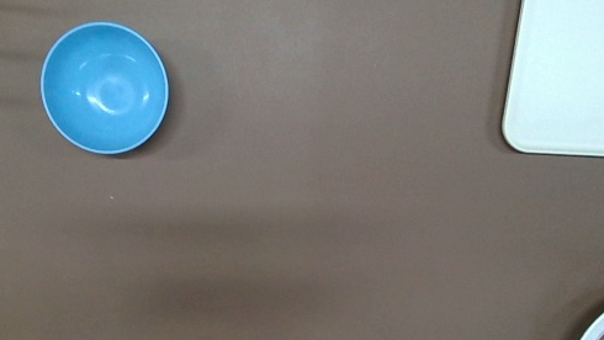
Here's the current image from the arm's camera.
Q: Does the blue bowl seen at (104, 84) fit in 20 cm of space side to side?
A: yes
